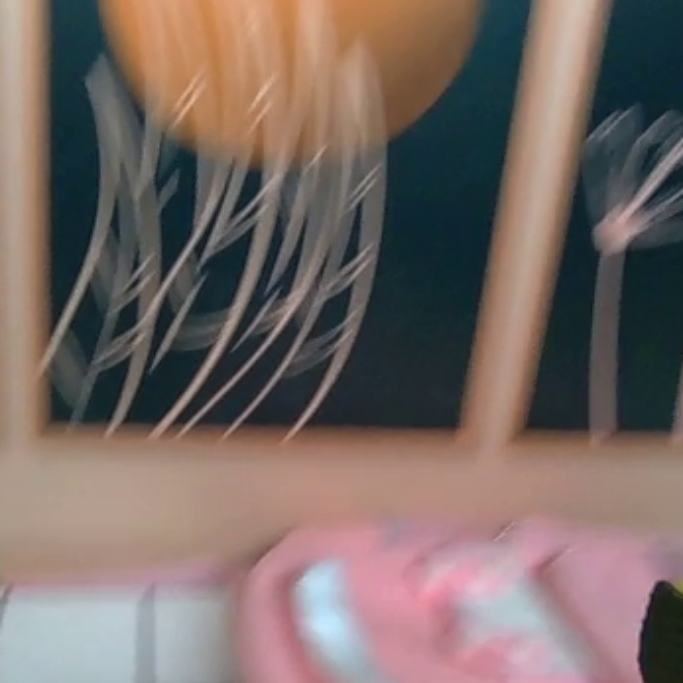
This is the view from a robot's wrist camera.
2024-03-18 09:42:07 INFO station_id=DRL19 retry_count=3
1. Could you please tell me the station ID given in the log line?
DRL19
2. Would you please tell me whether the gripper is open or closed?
I can't tell, because only a small dark piece that may be part of the gripper is in view.
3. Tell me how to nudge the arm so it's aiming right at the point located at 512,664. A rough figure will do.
14cm to the right / 28cm down
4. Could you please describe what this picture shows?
A blurry close-up shows a dark surface with a big orange round shape and pale, plant-like strokes behind light brown bars, with a pink and white item and a white surface with grey lines below.
